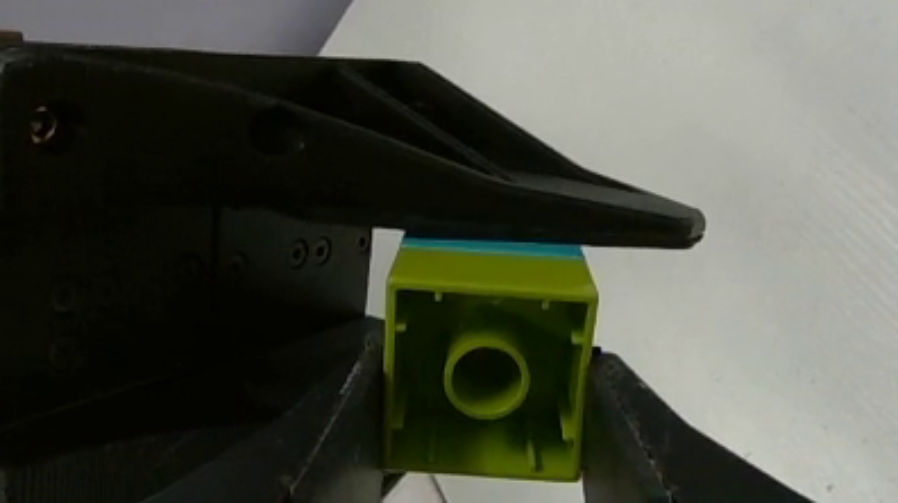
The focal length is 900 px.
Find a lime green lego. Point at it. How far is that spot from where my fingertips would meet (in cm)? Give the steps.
Where the fingertips would meet: at (482, 368), depth ≈ 14.9 cm
Lime green lego: at (493, 320), depth ≈ 14.0 cm
Forward = object depth - fingertip depth = 14.0 - 14.9 = -0.9 cm
Right of the fingertips ≈ 0.2 cm
Down from the fingertips ≈ -0.9 cm
Total distance = √(forward² + right² + down²) = √((-0.9)² + 0.2² + (-0.9)²) = 1.3 cm
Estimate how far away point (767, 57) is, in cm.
43.4
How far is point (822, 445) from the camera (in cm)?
37.9
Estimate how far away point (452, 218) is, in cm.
15.4
